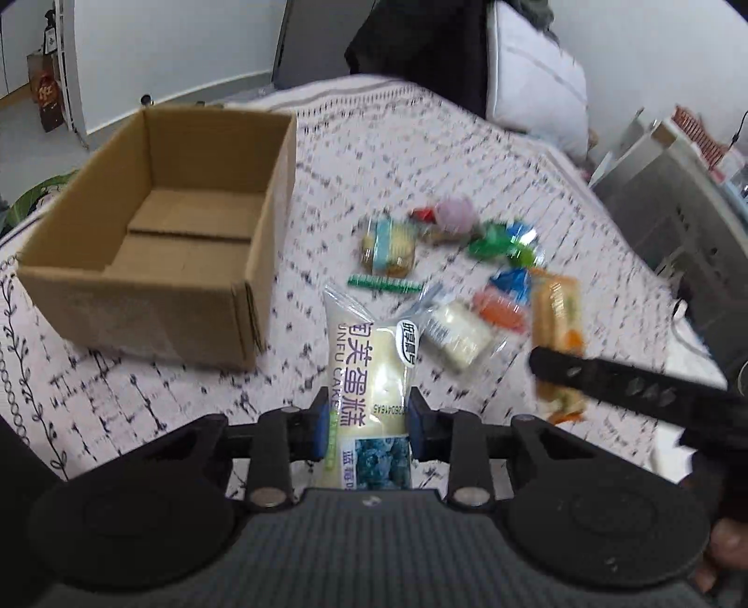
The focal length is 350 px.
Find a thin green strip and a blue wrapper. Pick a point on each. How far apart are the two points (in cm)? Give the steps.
Thin green strip: pixel (384, 283), depth ~ 28.7 cm
Blue wrapper: pixel (510, 281), depth ~ 30.2 cm
Offset in the image plane ~ 11.7 cm
Depth offset = 30.2 - 28.7 = 1.5 cm
Straight-line distance = sqrt(offset in the image plane**2 + depth offset**2) = sqrt(11.7**2 + 1.5**2) = 11.8 cm
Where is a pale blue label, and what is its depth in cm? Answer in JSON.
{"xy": [381, 246], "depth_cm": 28.8}
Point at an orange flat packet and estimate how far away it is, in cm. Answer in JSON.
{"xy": [500, 309], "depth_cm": 29.1}
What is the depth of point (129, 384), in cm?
19.5
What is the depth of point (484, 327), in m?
0.270
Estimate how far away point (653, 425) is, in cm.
28.6
